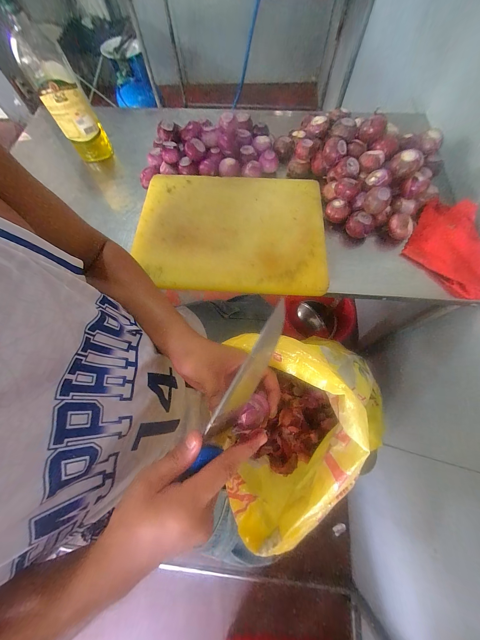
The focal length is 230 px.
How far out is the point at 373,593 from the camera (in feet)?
2.475

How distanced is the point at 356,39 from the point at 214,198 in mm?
1023

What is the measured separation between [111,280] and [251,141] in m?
0.498

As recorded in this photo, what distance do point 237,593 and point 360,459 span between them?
119.3 cm

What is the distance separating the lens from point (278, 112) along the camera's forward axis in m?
0.697

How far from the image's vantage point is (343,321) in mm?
964

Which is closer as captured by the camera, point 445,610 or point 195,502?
point 195,502

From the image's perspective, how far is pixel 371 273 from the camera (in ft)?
1.522

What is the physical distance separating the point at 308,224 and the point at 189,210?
0.260 metres

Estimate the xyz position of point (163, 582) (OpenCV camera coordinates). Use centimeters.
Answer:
(-32.8, 112.0, 96.6)

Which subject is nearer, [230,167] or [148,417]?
[148,417]

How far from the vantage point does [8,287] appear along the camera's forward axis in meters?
0.171

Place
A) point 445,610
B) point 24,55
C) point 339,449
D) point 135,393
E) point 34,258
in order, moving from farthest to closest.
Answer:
point 445,610 → point 24,55 → point 135,393 → point 339,449 → point 34,258

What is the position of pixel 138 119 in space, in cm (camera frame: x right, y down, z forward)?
(-31.3, -61.8, 69.8)

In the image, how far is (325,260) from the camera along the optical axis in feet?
1.445

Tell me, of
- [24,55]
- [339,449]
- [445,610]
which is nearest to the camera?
[339,449]

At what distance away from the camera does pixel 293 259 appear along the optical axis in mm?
451

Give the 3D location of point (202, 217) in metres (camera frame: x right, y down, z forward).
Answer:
(-0.082, -0.223, 0.495)

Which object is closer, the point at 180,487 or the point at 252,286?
the point at 180,487

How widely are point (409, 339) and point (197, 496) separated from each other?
0.658 m

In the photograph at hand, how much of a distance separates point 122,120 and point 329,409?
1.015 m

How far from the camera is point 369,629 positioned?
744 millimetres

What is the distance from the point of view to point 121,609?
909 mm
